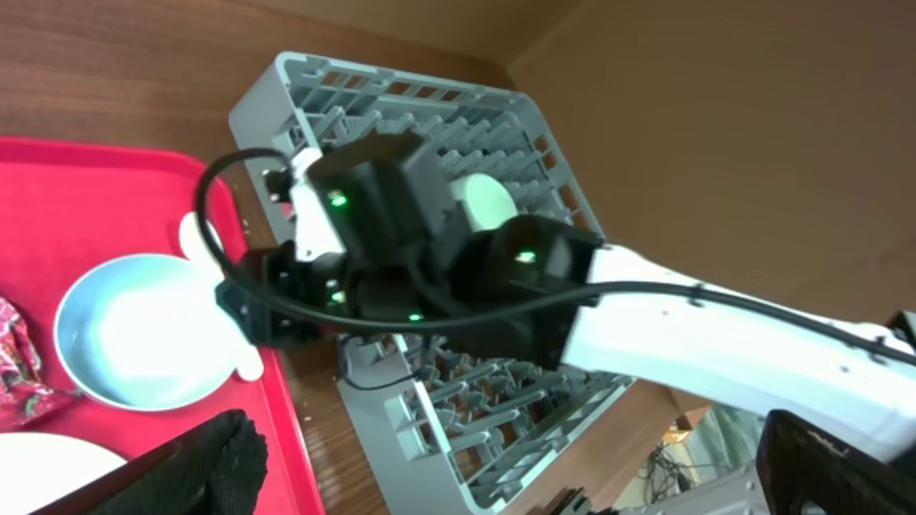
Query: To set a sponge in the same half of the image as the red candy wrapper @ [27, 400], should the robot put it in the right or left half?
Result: Left
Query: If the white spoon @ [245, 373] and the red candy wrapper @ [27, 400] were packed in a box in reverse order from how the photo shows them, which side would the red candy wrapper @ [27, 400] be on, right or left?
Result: Right
